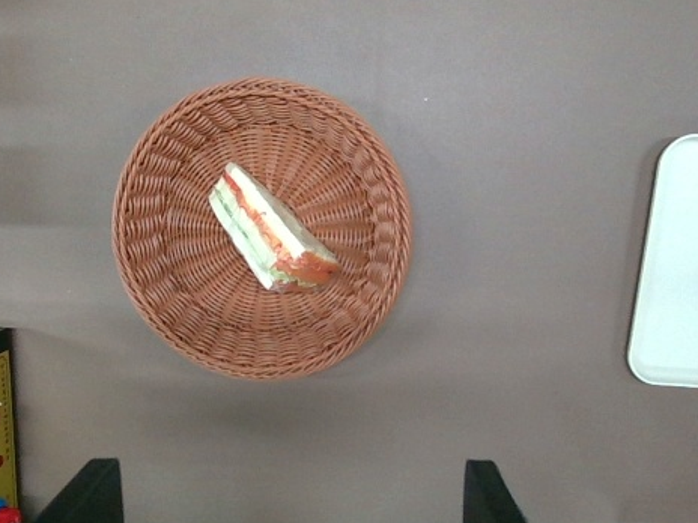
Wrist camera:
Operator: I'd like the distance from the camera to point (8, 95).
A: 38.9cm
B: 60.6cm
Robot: B
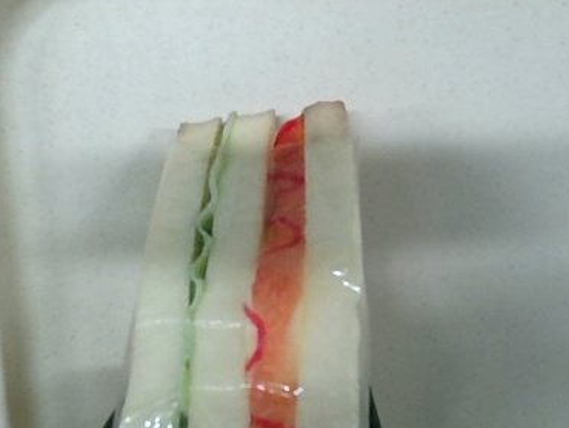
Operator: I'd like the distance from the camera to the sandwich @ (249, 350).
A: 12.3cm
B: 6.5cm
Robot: A
